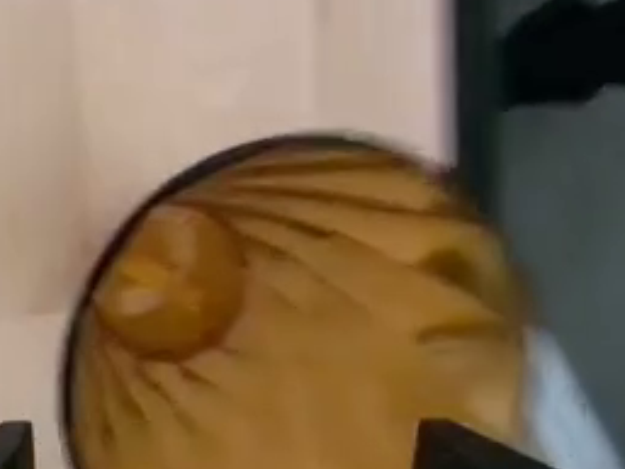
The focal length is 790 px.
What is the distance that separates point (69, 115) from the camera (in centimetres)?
29.2

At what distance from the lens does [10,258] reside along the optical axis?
0.287 m

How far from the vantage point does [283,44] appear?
321mm

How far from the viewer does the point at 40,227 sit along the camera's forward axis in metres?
0.290

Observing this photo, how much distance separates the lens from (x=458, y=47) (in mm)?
349

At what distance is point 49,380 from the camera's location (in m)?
0.295

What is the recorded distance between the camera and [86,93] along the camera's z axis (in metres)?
0.294

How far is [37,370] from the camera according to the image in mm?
293

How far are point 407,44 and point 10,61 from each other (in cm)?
15.8

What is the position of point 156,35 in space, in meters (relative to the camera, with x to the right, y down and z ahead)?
(-0.060, -0.075, 0.302)

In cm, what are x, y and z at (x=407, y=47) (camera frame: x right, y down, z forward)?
(3.6, -7.5, 34.0)

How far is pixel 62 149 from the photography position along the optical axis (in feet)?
0.956

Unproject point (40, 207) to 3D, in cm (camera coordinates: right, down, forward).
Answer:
(-10.3, -1.1, 29.0)
